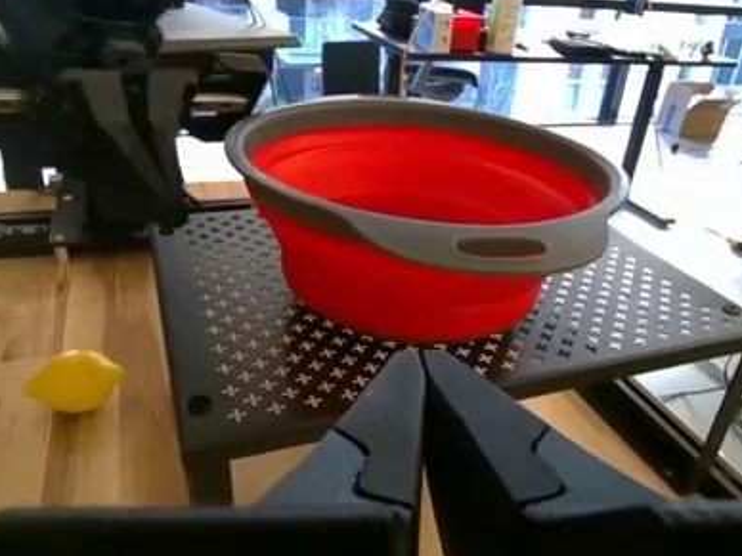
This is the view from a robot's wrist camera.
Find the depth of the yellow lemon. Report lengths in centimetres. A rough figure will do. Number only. 42
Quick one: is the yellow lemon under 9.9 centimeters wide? yes
